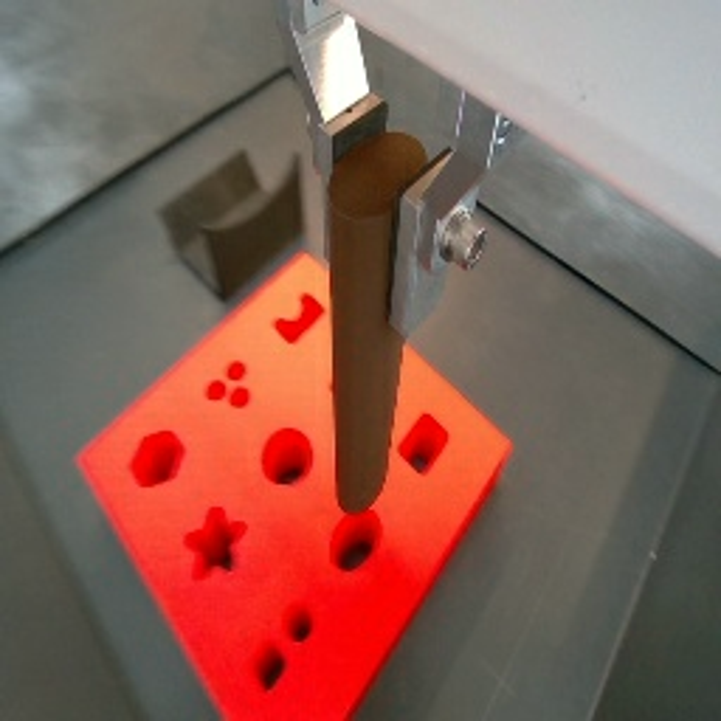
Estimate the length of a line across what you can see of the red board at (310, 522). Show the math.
Physical size: about 22.7 cm
Endpoints: (163, 375), (406, 618)
Apparent size = sqrt((406 - 163)^2 + (618 - 375)^2) = 344 px
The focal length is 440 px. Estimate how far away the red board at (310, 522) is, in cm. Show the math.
Depth = focal length * physical size / apparent size = 440 * 22.7 / 344 = 29.0 cm
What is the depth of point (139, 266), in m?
0.484
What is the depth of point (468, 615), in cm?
31.4
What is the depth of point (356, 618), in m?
0.267
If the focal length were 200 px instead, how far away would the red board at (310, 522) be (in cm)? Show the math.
Depth = focal length * physical size / apparent size = 200 * 22.7 / 344 = 13.2 cm
